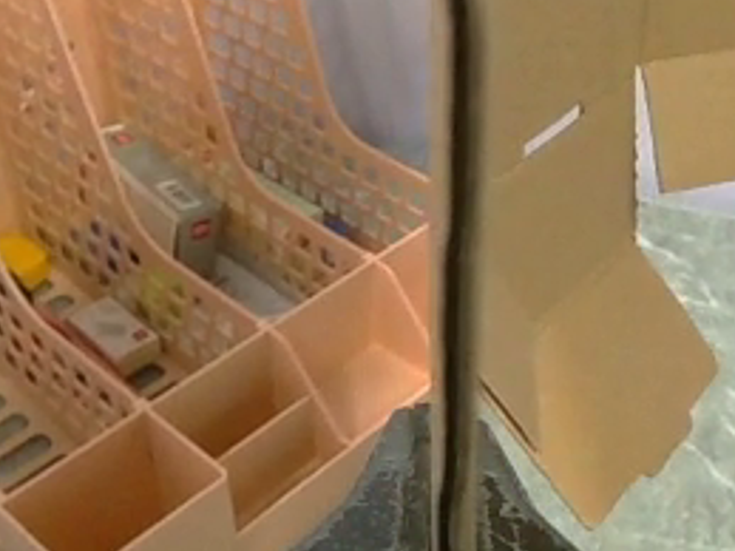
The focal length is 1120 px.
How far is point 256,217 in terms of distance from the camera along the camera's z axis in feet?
2.338

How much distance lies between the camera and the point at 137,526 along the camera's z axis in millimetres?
568

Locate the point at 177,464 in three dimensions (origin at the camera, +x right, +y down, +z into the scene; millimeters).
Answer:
(-91, 91, 544)

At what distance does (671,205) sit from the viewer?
2.711 ft

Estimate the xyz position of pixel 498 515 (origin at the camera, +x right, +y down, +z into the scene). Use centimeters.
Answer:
(1.3, 2.3, 10.6)

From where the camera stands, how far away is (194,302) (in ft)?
2.126

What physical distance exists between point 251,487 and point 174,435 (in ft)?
0.229

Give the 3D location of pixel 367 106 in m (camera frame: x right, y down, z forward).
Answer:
(0.002, -0.139, 0.929)

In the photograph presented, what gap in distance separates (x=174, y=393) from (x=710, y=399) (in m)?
0.326

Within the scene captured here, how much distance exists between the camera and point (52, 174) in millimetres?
708

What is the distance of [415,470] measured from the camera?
119 millimetres

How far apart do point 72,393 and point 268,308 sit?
0.142 meters

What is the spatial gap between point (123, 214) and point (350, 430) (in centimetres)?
18.1

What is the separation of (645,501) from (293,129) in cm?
33.6

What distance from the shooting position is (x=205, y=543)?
20.87 inches

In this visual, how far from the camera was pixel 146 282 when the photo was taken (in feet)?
2.248

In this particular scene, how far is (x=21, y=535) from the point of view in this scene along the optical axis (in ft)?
1.622

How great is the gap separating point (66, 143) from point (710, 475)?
1.382 feet
